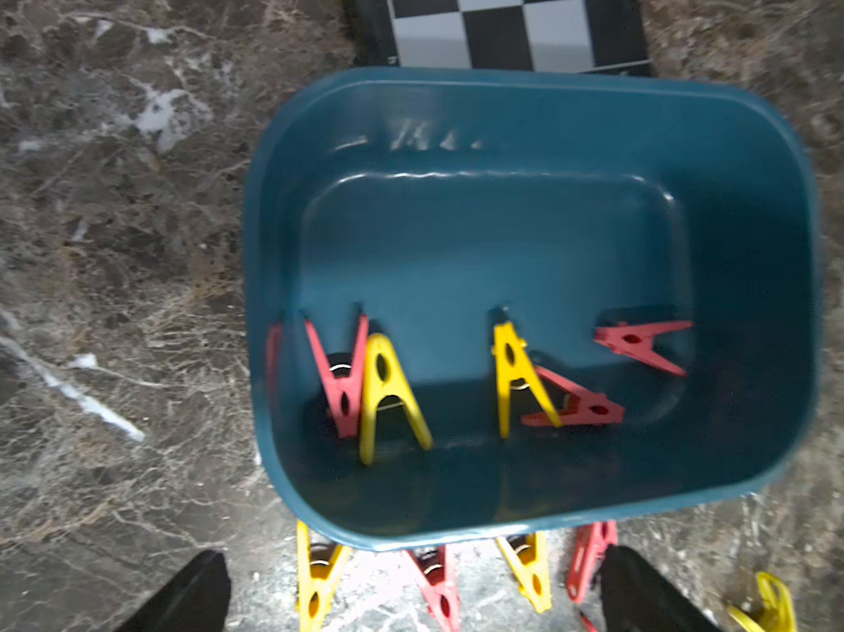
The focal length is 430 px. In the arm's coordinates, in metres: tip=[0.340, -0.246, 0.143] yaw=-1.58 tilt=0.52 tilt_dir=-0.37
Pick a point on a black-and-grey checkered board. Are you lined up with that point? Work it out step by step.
Black-and-grey checkered board: pixel (534, 14)
Where the gripper would land: (363, 443)
Error right in the picture ~ 0.080 m
Error up in the picture ~ 0.192 m
Picture right, in the arm's axes = (cos(yaw), sin(yaw)) = (cos(-1.58), sin(-1.58)) = (-0.009, -1.000)
Picture up, in the arm's axes = (-sin(yaw), cos(yaw)) = (1.000, -0.009)
Move = error right * picture right + error up * picture up = 0.080 * (-0.009, -1.000) + 0.192 * (1.000, -0.009) = (0.191, -0.082) m
New position = tip + move = (0.340, -0.246) + (0.191, -0.082) = (0.531, -0.328) m
Length of the move = sqrt(0.191**2 + (-0.082)**2) = 0.208 m
Lined up (within 0.02 m)? 0.208 >= 0.02, so no
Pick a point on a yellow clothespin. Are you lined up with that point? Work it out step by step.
Yellow clothespin: pixel (774, 629)
Where the gripper would land: (363, 443)
Error right in the picture ~ 0.251 m
Error up in the picture ~ -0.121 m
Picture right, in the arm's axes = (cos(yaw), sin(yaw)) = (cos(-1.58), sin(-1.58)) = (-0.009, -1.000)
Picture up, in the arm's axes = (-sin(yaw), cos(yaw)) = (1.000, -0.009)
Move = error right * picture right + error up * picture up = 0.251 * (-0.009, -1.000) + (-0.121) * (1.000, -0.009) = (-0.123, -0.250) m
New position = tip + move = (0.340, -0.246) + (-0.123, -0.250) = (0.217, -0.496) m
Length of the move = sqrt((-0.123)**2 + (-0.250)**2) = 0.279 m
Lined up (within 0.02 m)? 0.279 >= 0.02, so no
